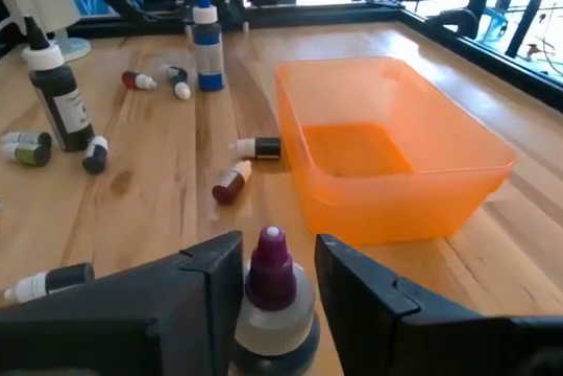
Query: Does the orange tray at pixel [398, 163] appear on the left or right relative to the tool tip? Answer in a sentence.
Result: That's right.
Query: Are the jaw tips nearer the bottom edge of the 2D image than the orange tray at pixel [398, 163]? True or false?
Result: True.
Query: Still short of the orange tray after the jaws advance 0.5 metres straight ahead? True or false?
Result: False
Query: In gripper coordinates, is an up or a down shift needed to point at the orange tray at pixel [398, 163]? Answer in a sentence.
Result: To aim directly at the orange tray at pixel [398, 163], the end effector must shift, in its own frame, down.
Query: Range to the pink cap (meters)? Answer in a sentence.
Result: The camera is 0.086 metres from the pink cap.
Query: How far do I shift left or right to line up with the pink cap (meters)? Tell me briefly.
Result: Roughly 0.005 metres to the left for the pink cap.
